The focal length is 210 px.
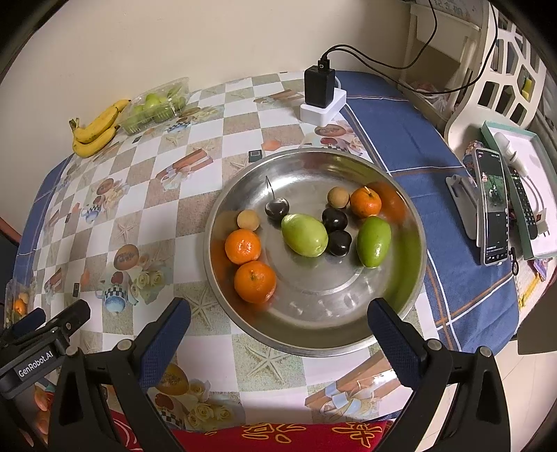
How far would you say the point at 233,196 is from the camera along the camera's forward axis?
0.240m

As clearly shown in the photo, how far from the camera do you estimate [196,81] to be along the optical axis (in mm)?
417

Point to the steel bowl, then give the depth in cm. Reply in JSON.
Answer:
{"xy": [313, 334], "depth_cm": 18.5}

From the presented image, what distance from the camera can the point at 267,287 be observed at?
191mm

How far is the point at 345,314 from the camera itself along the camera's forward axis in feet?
0.652

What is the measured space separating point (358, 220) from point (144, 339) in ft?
0.780

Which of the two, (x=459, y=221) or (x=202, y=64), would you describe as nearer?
(x=459, y=221)

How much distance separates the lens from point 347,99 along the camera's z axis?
0.359 m

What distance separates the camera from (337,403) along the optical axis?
157 mm

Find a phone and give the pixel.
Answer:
[493,212]

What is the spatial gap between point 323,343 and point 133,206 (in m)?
0.332

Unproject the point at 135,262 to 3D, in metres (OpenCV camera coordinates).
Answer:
(-0.194, 0.032, 0.244)

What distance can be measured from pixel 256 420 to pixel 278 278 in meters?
0.157

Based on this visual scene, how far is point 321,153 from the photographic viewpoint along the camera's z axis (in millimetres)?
251

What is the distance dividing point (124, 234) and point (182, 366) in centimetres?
21.3

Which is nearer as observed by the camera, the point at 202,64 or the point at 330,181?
the point at 330,181

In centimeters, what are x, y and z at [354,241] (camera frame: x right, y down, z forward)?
(8.6, 0.3, 23.1)

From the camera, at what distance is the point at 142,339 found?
6.6cm

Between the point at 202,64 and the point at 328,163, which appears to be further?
the point at 202,64
